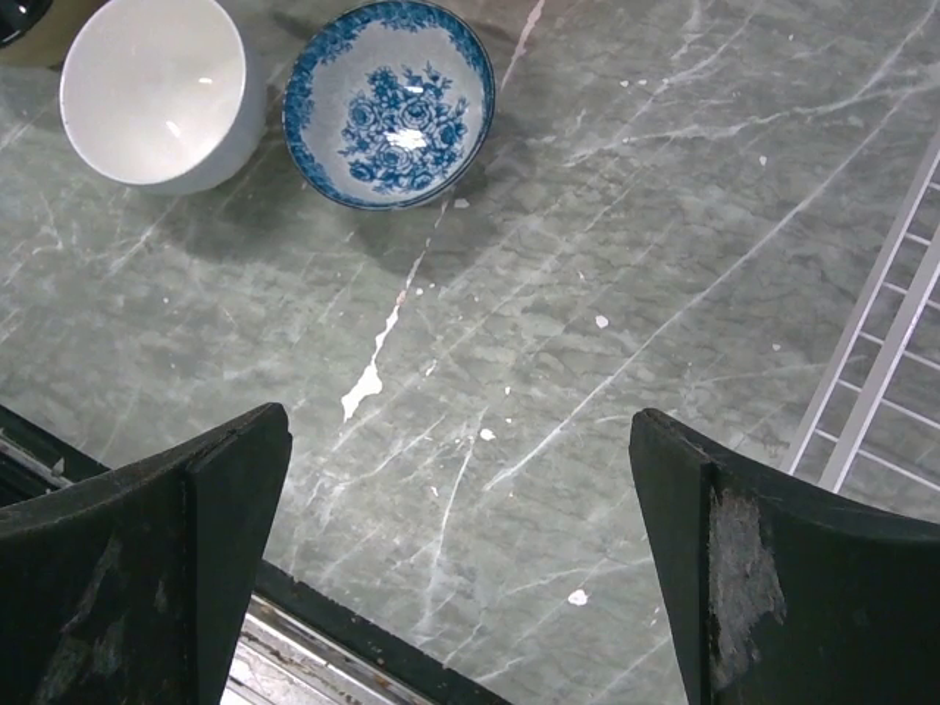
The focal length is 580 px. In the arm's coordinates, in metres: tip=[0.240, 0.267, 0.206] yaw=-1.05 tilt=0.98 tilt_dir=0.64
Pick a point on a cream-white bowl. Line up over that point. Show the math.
Cream-white bowl: pixel (162, 91)
Spot straight below the gripper: (535, 405)
Offset right in the picture ≈ -0.234 m
Offset up in the picture ≈ 0.199 m
Picture right, in the arm's axes = (cos(yaw), sin(yaw)) = (cos(-1.05), sin(-1.05)) = (0.498, -0.867)
Picture up, in the arm's axes = (-sin(yaw), cos(yaw)) = (0.867, 0.498)
Move = offset right × picture right + offset up × picture up = -0.234 × (0.498, -0.867) + 0.199 × (0.867, 0.498) = (0.056, 0.302) m
Target = tip + move = (0.240, 0.267) + (0.056, 0.302) = (0.296, 0.569) m
Distance to move = √(0.056² + 0.302²) = 0.307 m
Lined up already (within 0.02 m)? 0.307 ≥ 0.02, so no
